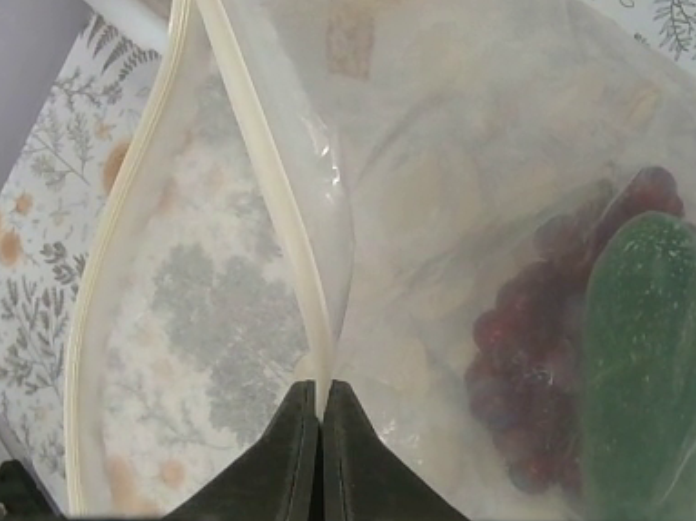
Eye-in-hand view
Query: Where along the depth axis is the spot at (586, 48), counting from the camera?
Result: 13.6 inches
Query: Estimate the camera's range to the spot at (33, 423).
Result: 21.0 inches
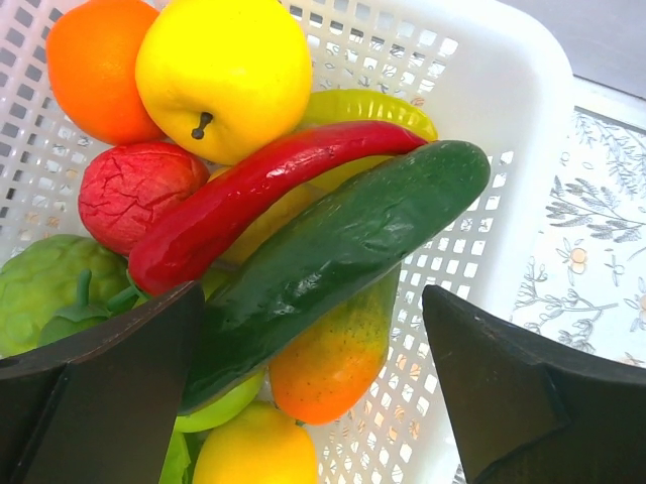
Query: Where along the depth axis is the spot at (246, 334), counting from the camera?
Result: 5.5 inches
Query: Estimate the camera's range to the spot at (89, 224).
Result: 7.7 inches
